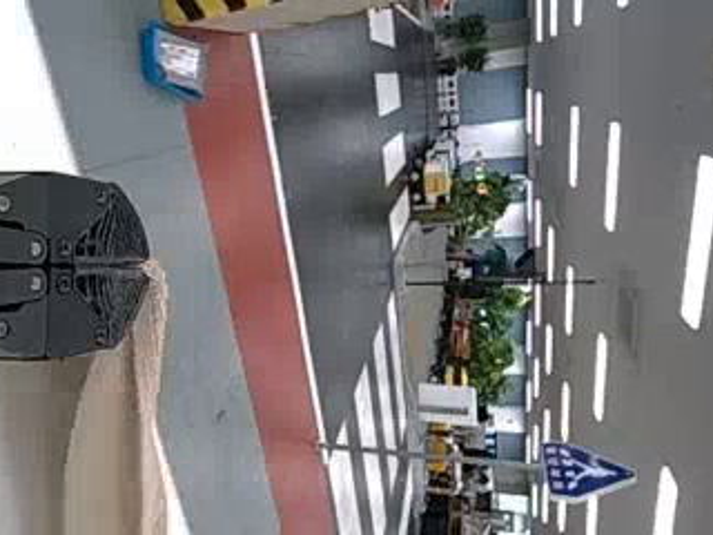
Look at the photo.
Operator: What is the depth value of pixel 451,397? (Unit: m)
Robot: Around 7.676 m.
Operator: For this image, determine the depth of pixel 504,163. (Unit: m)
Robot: It's 11.310 m away.
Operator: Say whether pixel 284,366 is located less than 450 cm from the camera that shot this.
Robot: yep
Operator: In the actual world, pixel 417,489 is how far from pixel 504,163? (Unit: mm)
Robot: I'd say 7222 mm.
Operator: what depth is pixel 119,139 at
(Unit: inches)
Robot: Close to 63.8 in.
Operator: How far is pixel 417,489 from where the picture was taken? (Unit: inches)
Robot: I'd estimate 318.0 in.
